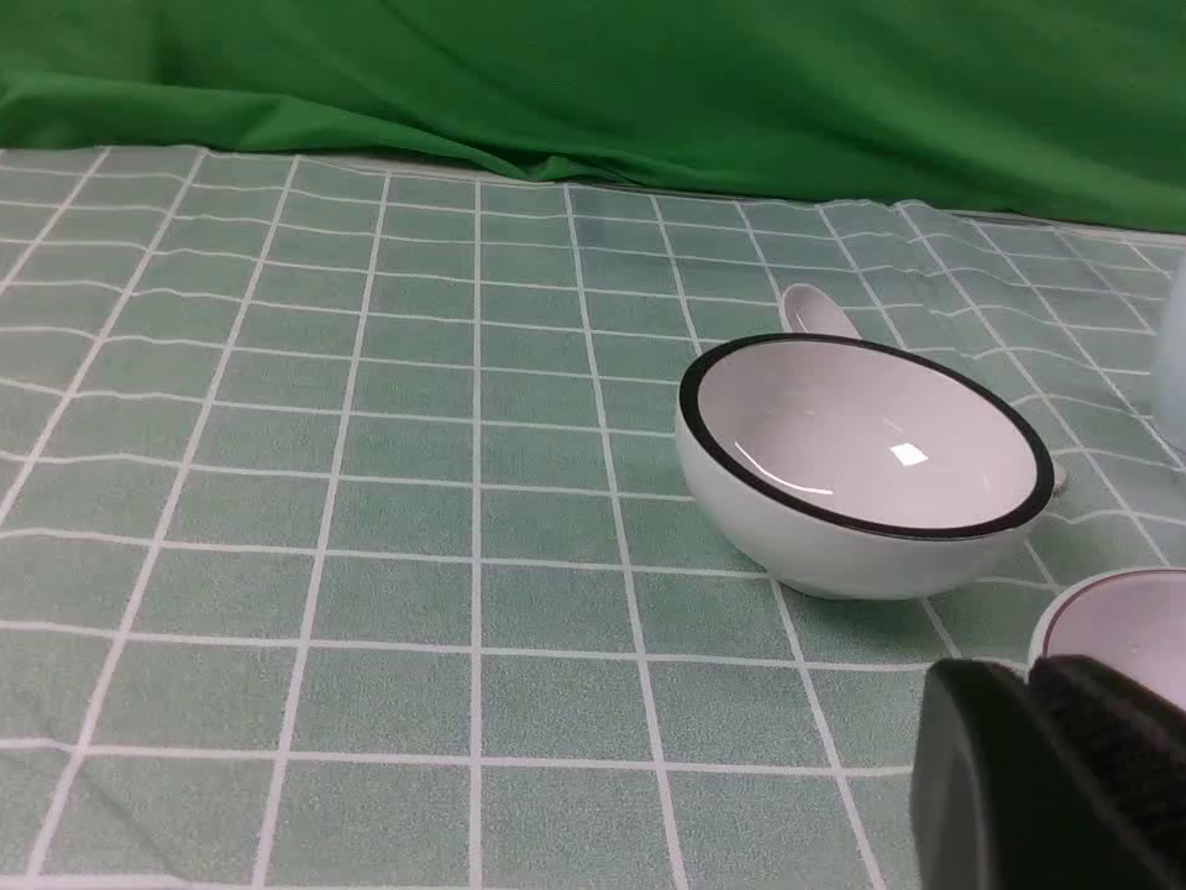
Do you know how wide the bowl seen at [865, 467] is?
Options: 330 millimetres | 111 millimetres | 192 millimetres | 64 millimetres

111 millimetres

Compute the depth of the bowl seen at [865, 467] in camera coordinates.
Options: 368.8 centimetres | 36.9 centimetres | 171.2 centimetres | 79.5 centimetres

36.9 centimetres

